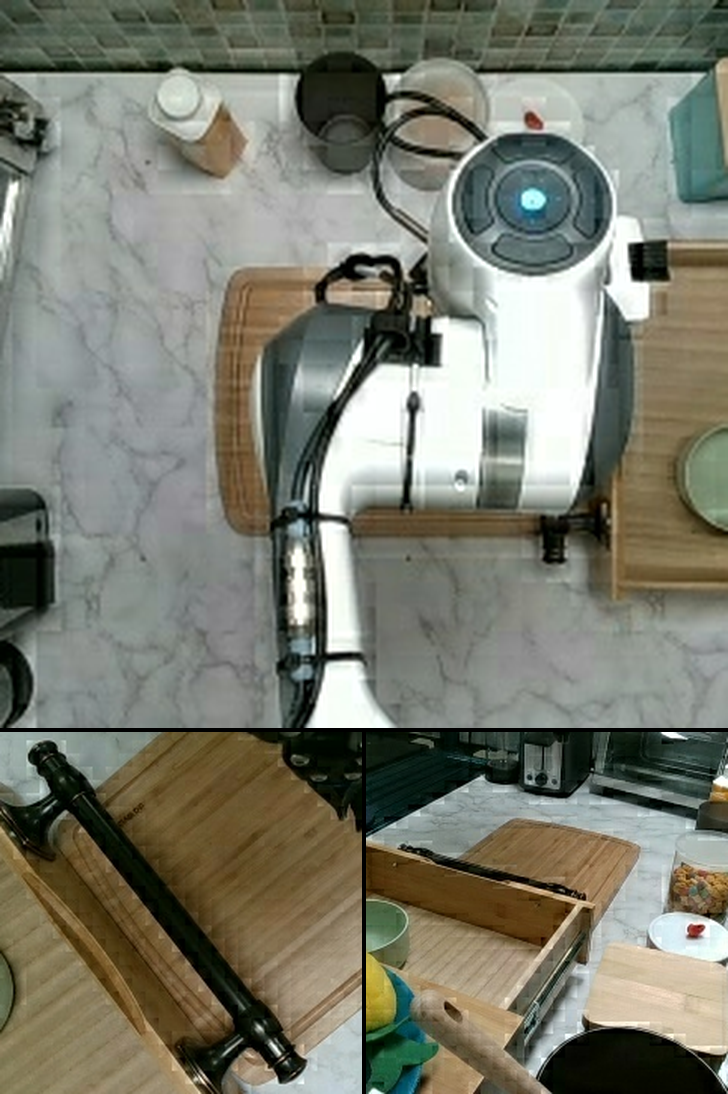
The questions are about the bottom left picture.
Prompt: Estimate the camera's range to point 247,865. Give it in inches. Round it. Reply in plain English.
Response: Looking through the camera, point 247,865 is about 17 inches away.

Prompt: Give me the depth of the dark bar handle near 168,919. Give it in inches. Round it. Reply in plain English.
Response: The dark bar handle near 168,919 lies at roughly 15 inches from the camera.

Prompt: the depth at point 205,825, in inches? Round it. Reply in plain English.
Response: The range from the camera to point 205,825 is 18 inches.

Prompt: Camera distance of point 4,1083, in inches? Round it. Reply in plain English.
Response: The distance between the lens and point 4,1083 is 18 inches.

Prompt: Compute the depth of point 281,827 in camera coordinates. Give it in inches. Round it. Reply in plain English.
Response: Looking through the camera, point 281,827 is about 17 inches away.

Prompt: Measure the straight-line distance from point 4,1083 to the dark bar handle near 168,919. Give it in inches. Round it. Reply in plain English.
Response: Going straight from point 4,1083 to the dark bar handle near 168,919 covers 8 inches.

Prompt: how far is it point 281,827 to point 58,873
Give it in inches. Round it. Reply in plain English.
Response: Taking depth into account, point 281,827 and point 58,873 are 7 inches apart.

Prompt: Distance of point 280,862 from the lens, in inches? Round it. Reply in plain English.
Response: Point 280,862 sits 17 inches from the camera.

